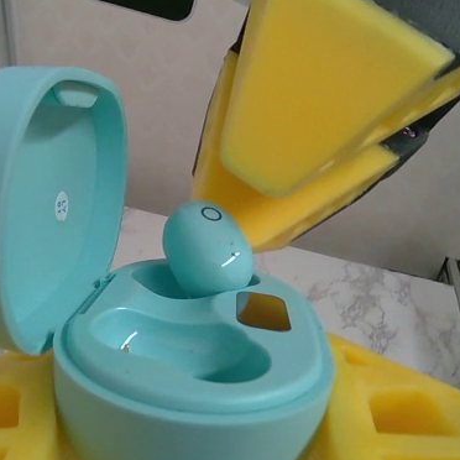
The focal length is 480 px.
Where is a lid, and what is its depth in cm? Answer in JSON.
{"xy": [32, 184], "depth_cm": 7.3}
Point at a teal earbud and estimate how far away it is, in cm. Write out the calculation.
Pixel: (205, 245)
Opposite edges: (166, 257), (245, 238)
Size in the image = sqrt((245 - 166)^2 + (257 - 238)^2) = 81 px
Actual size: about 1.5 cm
Distance = focal length * actual size / size in the image = 480 * 1.5 / 81 = 8.9 cm
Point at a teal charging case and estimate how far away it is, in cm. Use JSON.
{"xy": [191, 400], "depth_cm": 5.2}
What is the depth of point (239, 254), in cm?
8.6
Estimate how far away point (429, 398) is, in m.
0.065
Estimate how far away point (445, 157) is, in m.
0.636
